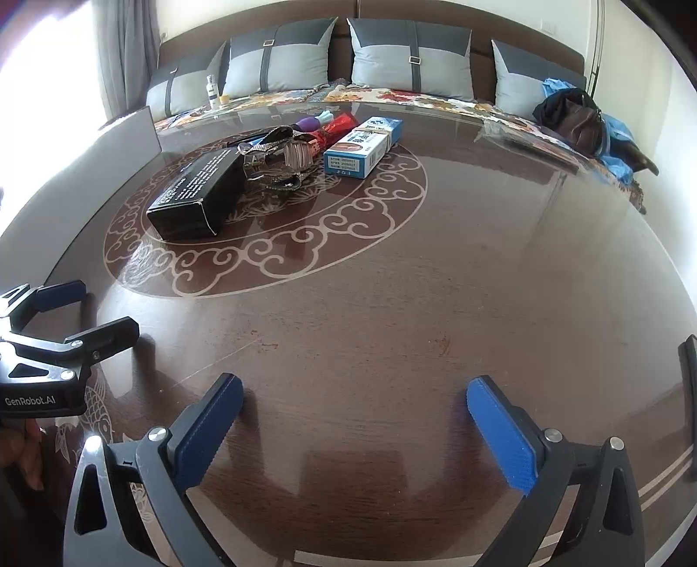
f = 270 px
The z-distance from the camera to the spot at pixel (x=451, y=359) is 0.122 metres.
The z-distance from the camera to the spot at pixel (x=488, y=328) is 0.132 metres.
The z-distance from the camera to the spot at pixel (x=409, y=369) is 0.120 metres.
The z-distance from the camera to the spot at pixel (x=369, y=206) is 0.196 metres.
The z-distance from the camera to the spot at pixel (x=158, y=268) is 0.161 metres.
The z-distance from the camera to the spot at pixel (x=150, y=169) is 0.293 metres.
